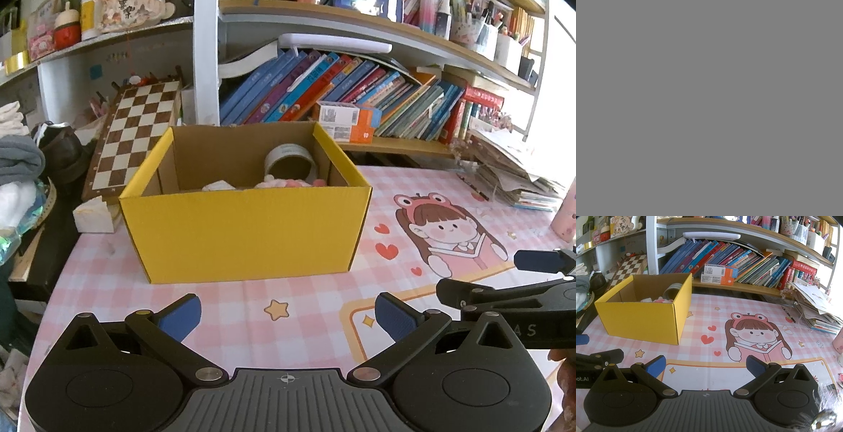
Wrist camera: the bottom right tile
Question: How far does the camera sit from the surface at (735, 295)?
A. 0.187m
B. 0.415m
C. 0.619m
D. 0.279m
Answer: C

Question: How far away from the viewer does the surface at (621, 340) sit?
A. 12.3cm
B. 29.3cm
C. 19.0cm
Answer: B

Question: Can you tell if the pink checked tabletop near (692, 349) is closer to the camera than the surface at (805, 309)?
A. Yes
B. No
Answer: A

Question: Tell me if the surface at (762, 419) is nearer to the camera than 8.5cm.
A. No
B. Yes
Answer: B

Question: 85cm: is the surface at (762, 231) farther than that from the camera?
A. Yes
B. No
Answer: B

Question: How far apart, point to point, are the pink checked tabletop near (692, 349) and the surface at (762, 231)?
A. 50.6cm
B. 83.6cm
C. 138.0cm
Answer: A

